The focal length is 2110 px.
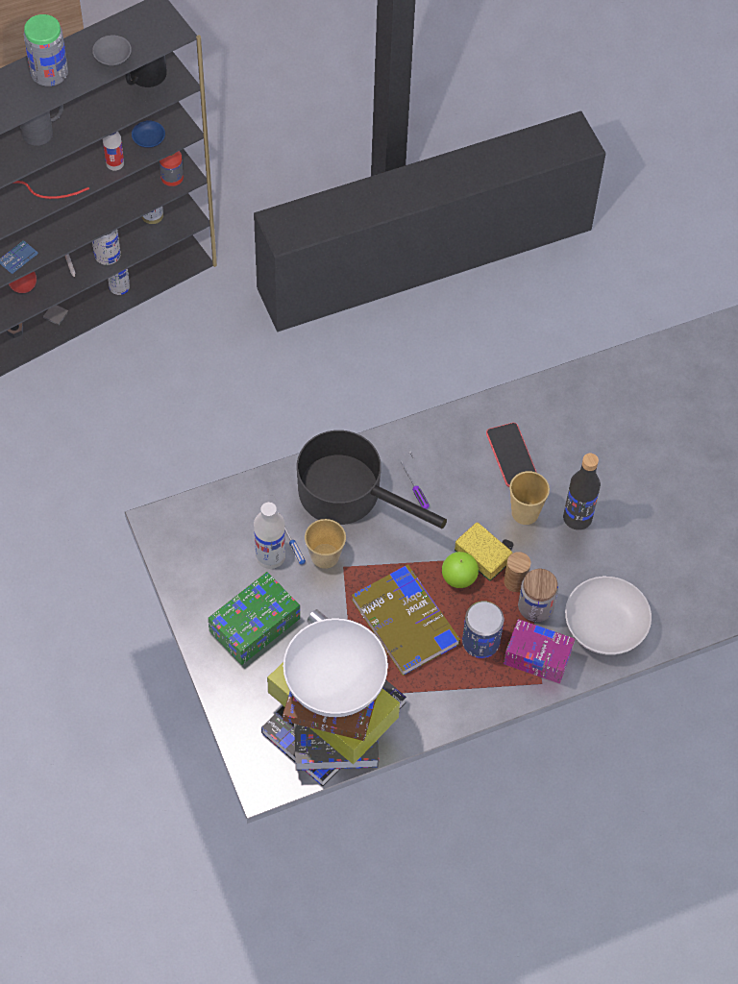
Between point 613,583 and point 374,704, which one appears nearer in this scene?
point 374,704

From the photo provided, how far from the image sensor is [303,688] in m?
3.894

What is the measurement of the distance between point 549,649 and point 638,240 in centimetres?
184.3

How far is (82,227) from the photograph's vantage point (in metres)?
5.142

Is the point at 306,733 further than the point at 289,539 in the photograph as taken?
No

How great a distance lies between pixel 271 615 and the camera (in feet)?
13.447

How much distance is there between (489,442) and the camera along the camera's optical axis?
14.334ft

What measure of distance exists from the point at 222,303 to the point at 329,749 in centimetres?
182.0

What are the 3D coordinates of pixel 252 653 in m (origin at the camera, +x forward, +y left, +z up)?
(4.109, 0.227, -0.315)

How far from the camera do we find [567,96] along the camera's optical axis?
19.141 feet

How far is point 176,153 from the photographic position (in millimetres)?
5135

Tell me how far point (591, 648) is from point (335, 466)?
25.64 inches

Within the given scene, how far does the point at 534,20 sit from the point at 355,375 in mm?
1297

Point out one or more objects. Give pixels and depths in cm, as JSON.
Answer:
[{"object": "cup", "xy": [528, 496], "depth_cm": 428.7}, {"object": "can", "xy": [482, 629], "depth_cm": 403.8}]

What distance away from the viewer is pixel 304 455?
14.013ft

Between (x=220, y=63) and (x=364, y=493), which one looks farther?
(x=220, y=63)

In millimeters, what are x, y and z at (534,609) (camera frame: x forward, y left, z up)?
(4119, -324, -230)

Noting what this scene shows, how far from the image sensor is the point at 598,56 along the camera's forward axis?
232.60 inches
